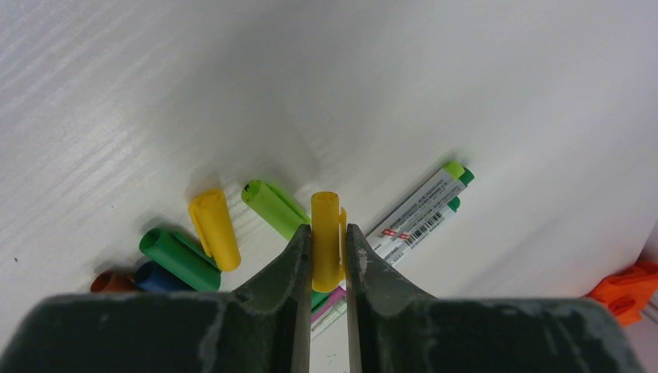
The direct distance between the yellow-ended pen at pixel [327, 215] and the yellow cap at pixel [209, 210] works out to 5 centimetres.
Along the camera's viewing axis, the yellow cap at pixel [209, 210] is 13 centimetres out.
